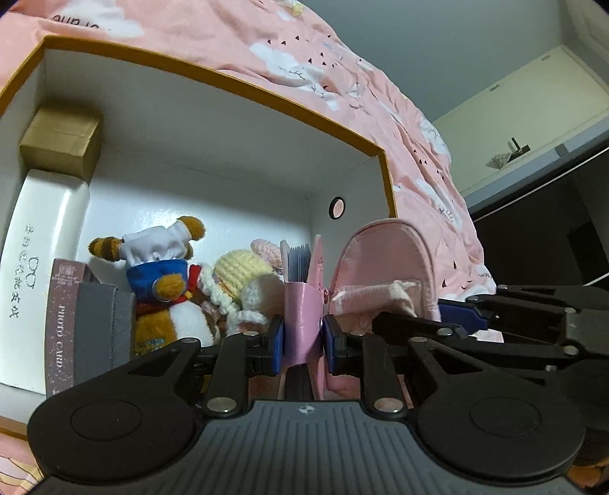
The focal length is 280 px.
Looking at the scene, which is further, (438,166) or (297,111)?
(438,166)

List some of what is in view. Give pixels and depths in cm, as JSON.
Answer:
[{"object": "pale cabinet", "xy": [533, 126], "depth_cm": 148.2}]

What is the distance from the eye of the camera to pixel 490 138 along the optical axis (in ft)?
5.846

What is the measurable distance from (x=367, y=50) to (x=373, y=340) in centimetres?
219.2

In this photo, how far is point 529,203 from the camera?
5.164 feet

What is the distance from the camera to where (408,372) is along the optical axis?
0.089 m

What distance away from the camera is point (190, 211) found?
23.6 centimetres

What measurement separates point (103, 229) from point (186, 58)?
23.5 cm

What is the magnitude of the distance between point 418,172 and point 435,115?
6.575 ft

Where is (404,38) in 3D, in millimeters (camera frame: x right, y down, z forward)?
(716, -1566, 1522)

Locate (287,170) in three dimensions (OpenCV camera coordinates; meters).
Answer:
(-0.017, -0.079, 0.260)

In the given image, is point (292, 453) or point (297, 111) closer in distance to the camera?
point (292, 453)

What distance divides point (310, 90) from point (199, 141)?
34.2cm

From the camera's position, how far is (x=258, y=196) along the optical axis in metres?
0.280

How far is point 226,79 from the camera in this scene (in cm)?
15.3

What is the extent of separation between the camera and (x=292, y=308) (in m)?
0.134

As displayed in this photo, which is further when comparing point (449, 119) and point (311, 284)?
point (449, 119)

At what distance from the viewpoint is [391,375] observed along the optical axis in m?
0.074
